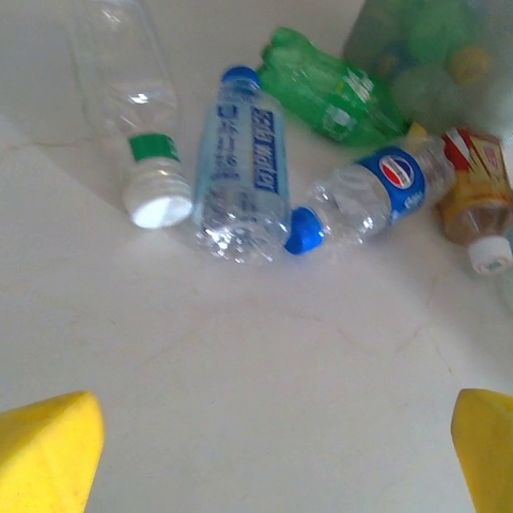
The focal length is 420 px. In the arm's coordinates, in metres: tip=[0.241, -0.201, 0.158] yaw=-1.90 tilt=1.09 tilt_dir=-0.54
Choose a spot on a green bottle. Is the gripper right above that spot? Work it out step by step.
Green bottle: pixel (348, 107)
Where the gripper would land: (169, 483)
Error right in the picture ≈ 0.102 m
Error up in the picture ≈ 0.271 m
Picture right, in the arm's axes = (cos(yaw), sin(yaw)) = (cos(-1.90), sin(-1.90)) = (-0.323, -0.946)
Picture up, in the arm's axes = (-sin(yaw), cos(yaw)) = (0.946, -0.323)
Move = error right × picture right + error up × picture up = 0.102 × (-0.323, -0.946) + 0.271 × (0.946, -0.323) = (0.223, -0.184) m
Target = tip + move = (0.241, -0.201) + (0.223, -0.184) = (0.464, -0.385) m
Length of the move = √(0.223² + (-0.184)²) = 0.289 m
Lined up (within 0.02 m)? 0.289 ≥ 0.02, so no
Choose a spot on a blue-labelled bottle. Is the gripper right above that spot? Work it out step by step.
Blue-labelled bottle: pixel (242, 214)
Where the gripper would land: (169, 483)
Error right in the picture ≈ 0.015 m
Error up in the picture ≈ 0.131 m
Picture right, in the arm's axes = (cos(yaw), sin(yaw)) = (cos(-1.90), sin(-1.90)) = (-0.323, -0.946)
Picture up, in the arm's axes = (-sin(yaw), cos(yaw)) = (0.946, -0.323)
Move = error right × picture right + error up × picture up = 0.015 × (-0.323, -0.946) + 0.131 × (0.946, -0.323) = (0.119, -0.057) m
Target = tip + move = (0.241, -0.201) + (0.119, -0.057) = (0.360, -0.258) m
Length of the move = √(0.119² + (-0.057)²) = 0.132 m
Lined up (within 0.02 m)? 0.132 ≥ 0.02, so no
